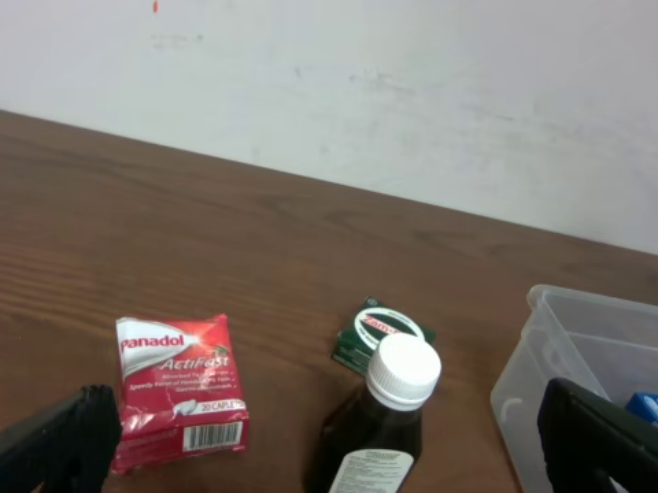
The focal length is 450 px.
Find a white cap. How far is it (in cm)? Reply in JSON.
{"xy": [405, 362], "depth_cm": 19.5}
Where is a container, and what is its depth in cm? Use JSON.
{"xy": [627, 348], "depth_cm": 31.4}
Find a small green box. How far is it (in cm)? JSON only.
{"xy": [377, 321], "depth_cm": 34.8}
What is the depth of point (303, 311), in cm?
37.9
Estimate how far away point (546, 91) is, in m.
0.547
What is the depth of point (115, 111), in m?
0.572
